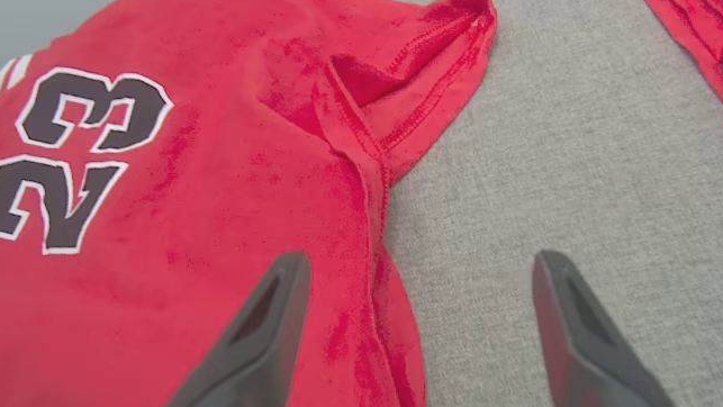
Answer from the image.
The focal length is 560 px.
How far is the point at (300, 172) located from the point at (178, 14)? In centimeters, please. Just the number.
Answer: 14
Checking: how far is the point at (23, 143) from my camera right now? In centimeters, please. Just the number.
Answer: 27
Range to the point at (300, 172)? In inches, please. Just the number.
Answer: 8
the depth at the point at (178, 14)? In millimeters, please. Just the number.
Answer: 294
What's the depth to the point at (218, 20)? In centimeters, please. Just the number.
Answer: 29
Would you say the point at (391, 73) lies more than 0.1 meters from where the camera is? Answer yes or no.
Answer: Yes
